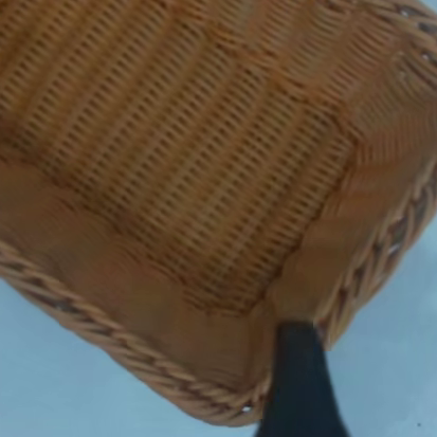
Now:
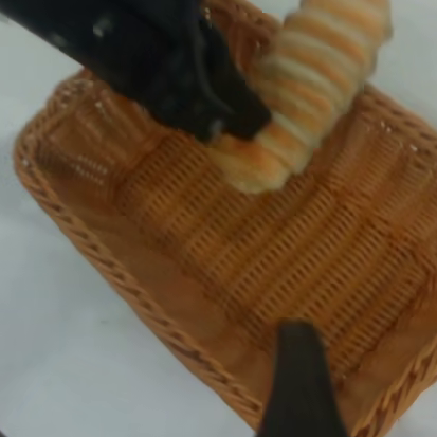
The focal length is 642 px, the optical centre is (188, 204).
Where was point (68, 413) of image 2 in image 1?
out of view
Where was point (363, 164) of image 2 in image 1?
[262, 11]
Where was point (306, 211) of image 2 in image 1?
[198, 82]
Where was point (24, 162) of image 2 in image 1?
out of view
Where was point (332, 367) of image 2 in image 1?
[249, 274]
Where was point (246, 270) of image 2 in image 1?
[131, 169]
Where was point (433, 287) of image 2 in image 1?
[361, 159]
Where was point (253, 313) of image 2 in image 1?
[147, 223]
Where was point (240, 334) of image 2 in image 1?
[134, 251]
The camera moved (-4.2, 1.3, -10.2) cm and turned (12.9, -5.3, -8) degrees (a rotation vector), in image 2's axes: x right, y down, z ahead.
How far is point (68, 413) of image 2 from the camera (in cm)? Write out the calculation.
Same point in image 1: out of view, so can't triangulate
Depth by eye ≈ 45.7 cm
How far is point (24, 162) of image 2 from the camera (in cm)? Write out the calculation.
Same point in image 1: out of view, so can't triangulate
Depth by eye ≈ 42.2 cm
